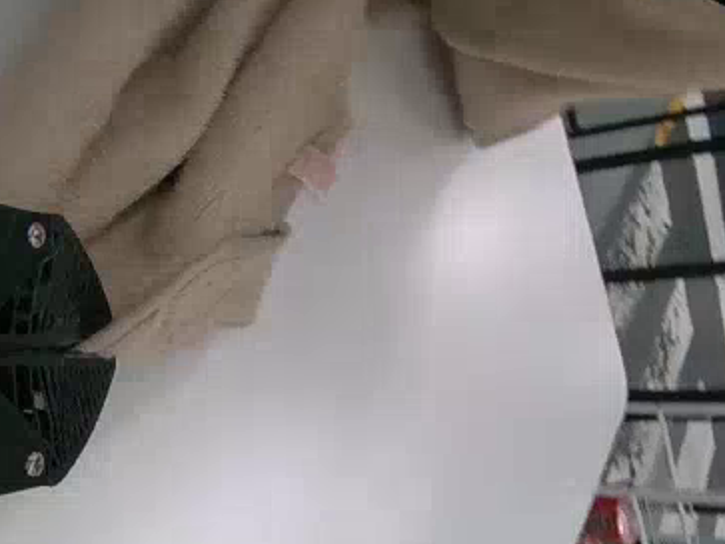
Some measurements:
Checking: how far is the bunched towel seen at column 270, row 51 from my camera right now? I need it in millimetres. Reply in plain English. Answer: The bunched towel seen at column 270, row 51 lies at roughly 364 mm from the camera.
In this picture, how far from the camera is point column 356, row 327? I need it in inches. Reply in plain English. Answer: Point column 356, row 327 appears at a camera distance of 18.2 in.
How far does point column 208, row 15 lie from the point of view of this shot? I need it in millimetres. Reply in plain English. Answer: The z-distance from the camera to point column 208, row 15 is 351 mm.
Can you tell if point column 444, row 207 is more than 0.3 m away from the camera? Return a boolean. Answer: True
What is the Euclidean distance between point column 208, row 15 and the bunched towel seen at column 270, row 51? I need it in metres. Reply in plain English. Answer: The straight-line distance between point column 208, row 15 and the bunched towel seen at column 270, row 51 is 0.031 m.
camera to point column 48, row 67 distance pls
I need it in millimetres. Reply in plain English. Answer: The distance between the lens and point column 48, row 67 is 292 mm.
